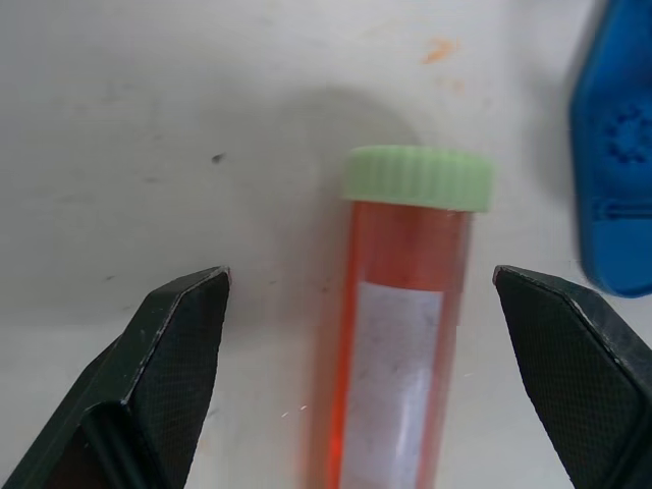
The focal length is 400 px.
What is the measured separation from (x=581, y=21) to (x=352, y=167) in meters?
0.089

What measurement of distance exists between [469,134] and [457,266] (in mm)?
38

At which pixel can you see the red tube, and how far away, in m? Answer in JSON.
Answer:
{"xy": [402, 337], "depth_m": 0.095}

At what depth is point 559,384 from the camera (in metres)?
0.074

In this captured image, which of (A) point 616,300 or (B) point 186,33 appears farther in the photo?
(A) point 616,300

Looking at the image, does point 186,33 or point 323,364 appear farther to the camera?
point 323,364

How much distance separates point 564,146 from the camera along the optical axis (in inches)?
4.83

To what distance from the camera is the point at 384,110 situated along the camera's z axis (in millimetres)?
106

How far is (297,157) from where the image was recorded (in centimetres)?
10.2

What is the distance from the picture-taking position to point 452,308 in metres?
0.109

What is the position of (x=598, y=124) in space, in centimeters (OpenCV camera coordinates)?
(8.4, -3.7, 12.3)

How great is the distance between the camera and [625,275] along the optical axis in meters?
0.131

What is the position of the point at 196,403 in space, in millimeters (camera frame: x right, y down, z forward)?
(-25, 31, 78)

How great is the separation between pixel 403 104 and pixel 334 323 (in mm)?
62

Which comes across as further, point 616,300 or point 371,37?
point 616,300

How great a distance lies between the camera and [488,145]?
115mm

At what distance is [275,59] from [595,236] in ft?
0.362

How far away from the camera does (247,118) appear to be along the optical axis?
0.098 m
